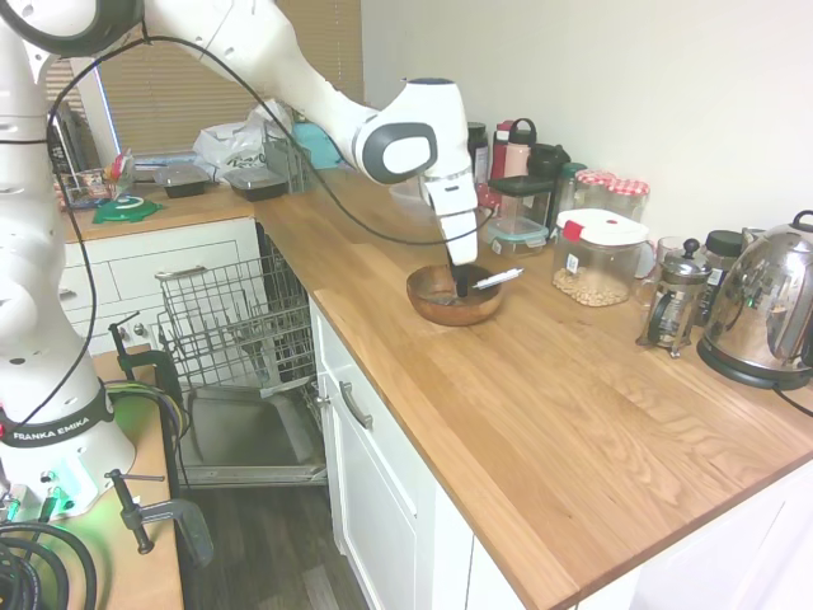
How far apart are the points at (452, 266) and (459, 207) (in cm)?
19.8
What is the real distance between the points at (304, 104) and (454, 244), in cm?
29.9
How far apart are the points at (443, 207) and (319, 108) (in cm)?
23.7
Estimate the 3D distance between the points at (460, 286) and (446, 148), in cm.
23.3
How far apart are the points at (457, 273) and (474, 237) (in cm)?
10.0
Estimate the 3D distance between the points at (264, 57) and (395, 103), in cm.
19.1
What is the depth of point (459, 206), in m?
0.717
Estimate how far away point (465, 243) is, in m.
0.736
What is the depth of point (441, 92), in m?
0.684
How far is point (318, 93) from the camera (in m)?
0.720
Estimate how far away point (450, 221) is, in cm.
72.7
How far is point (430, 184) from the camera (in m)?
0.751
